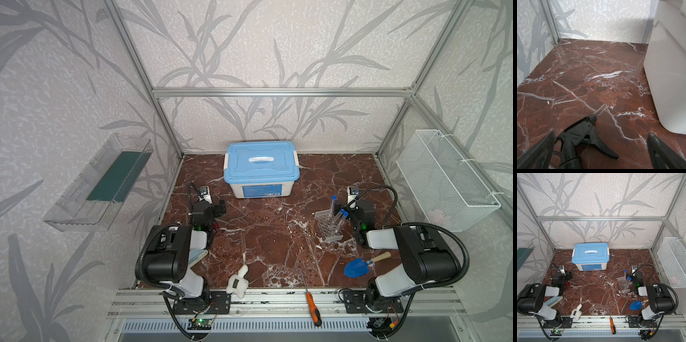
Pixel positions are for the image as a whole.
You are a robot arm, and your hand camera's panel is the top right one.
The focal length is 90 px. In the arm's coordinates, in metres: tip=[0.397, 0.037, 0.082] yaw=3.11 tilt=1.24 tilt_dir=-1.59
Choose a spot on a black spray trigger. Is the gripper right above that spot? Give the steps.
Black spray trigger: pixel (582, 136)
Where the gripper would land: (600, 155)
Gap right in the picture ~ -0.026 m
Gap up in the picture ~ 0.018 m
Picture right, in the arm's axes = (cos(yaw), sin(yaw)) = (cos(3.11), sin(3.11)) = (-1.000, 0.032)
Picture up, in the arm's axes = (-sin(yaw), cos(yaw)) = (-0.032, -1.000)
Move = gap right * picture right + gap up * picture up = -0.026 * (-1.000, 0.032) + 0.018 * (-0.032, -1.000) = (0.025, -0.019) m
New position = tip + move = (0.397, 0.037) + (0.025, -0.019) = (0.422, 0.018) m
Distance to move = sqrt(0.025**2 + (-0.019)**2) = 0.031 m
Lined up (within 0.02 m)? 0.031 >= 0.02, so no
